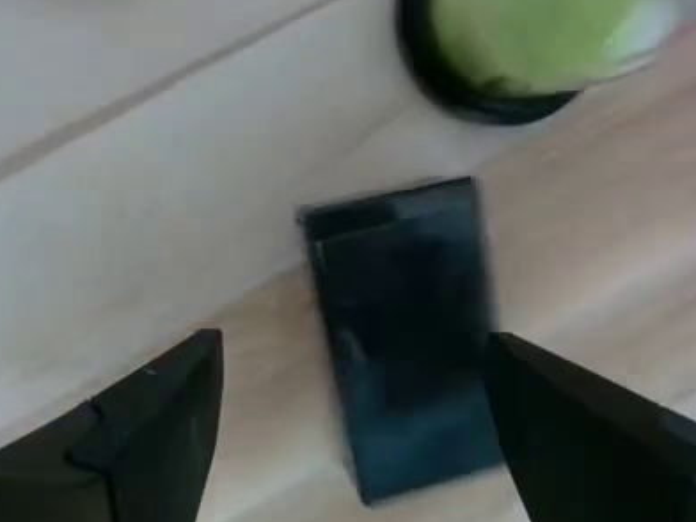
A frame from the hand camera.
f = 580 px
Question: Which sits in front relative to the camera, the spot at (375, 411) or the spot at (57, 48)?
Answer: the spot at (57, 48)

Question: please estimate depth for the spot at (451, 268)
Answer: 127 millimeters

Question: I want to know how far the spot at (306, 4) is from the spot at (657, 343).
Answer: 117 millimeters

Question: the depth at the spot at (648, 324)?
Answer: 148 millimeters

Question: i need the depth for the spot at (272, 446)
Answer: 130 millimeters

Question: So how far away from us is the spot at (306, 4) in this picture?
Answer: 118 millimeters

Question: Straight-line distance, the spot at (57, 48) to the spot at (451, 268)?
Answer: 92 millimeters

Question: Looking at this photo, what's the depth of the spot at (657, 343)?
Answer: 150 millimeters

